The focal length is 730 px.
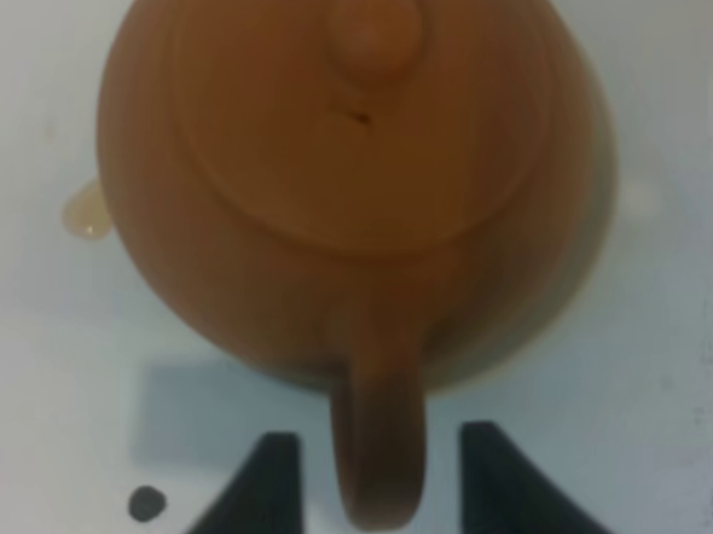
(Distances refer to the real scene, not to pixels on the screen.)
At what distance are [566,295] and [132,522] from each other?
116mm

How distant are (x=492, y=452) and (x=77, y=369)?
10.9 cm

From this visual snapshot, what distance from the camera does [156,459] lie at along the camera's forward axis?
173 mm

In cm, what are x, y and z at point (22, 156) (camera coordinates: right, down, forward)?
(-8.0, -2.6, 17.6)

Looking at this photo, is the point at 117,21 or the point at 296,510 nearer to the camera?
the point at 296,510

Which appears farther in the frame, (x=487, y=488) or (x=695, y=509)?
(x=695, y=509)

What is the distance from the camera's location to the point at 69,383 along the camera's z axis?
0.173 m

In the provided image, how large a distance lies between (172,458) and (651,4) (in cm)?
16.3

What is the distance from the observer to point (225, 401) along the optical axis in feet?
0.572

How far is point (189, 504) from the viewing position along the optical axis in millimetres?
172

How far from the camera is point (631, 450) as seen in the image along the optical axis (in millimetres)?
179

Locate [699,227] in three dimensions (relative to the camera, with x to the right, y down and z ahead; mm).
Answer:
(84, -10, 185)

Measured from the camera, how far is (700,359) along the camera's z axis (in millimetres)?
182

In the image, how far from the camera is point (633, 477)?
0.179 meters

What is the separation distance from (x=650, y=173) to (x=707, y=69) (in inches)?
1.20

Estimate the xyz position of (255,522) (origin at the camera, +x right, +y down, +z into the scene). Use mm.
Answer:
(-12, 31, 88)

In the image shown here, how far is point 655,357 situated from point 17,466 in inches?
6.05

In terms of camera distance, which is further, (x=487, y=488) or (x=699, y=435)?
(x=699, y=435)

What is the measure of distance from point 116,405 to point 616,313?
0.401 feet

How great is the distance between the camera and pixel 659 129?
18.6 centimetres

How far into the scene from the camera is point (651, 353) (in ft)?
0.596
